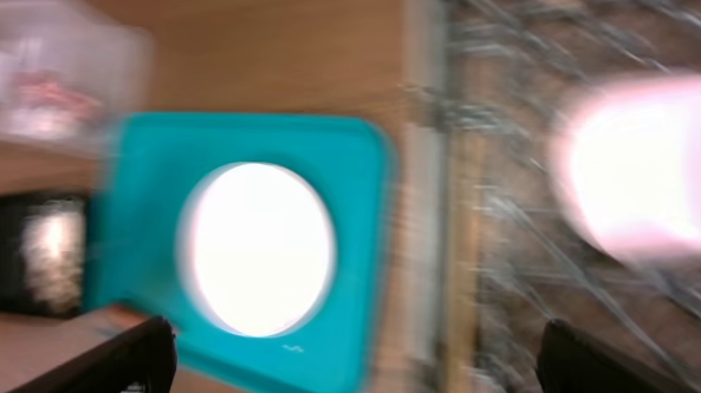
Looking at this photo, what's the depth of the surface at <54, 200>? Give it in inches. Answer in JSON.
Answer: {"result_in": 22}
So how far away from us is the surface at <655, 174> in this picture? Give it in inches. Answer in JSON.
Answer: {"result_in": 8}
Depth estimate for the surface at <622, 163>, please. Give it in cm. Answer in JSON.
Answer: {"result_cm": 21}
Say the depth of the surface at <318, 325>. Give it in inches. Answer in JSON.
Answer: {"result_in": 16}
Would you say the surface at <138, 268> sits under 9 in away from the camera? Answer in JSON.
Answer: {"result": false}
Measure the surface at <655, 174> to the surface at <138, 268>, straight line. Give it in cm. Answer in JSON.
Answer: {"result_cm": 57}
